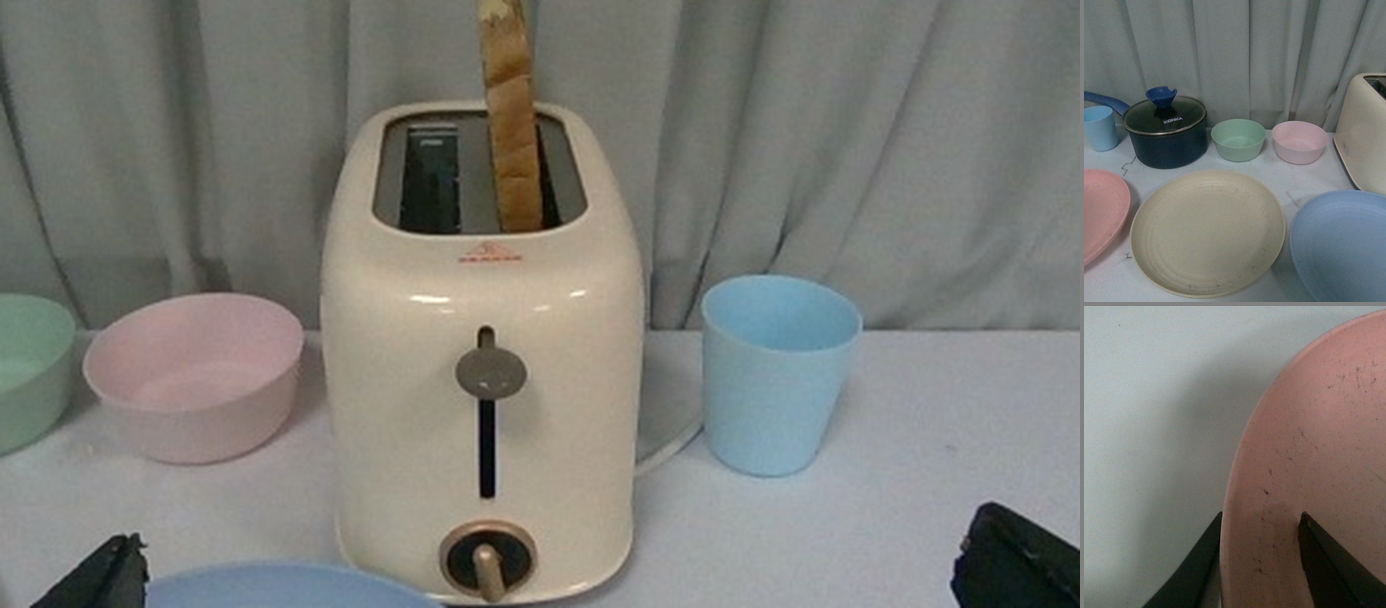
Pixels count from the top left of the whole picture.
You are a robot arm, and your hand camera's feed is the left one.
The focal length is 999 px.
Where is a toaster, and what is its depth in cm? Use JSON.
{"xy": [408, 369], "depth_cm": 36.9}
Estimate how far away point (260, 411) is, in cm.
52.0
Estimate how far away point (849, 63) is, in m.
0.512
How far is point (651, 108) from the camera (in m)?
0.517
